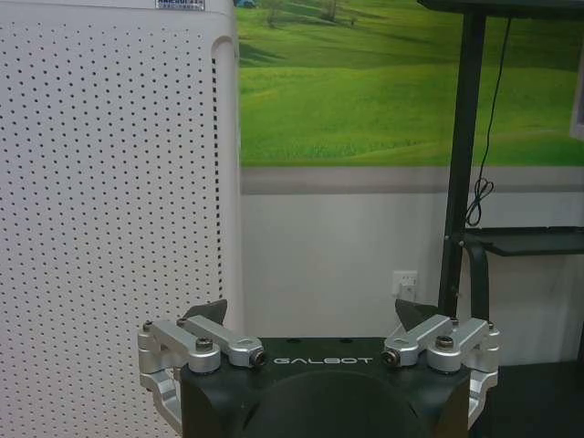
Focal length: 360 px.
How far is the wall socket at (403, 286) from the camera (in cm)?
116.6
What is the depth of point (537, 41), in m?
1.08
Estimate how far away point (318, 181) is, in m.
1.11
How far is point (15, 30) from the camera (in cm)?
49.9
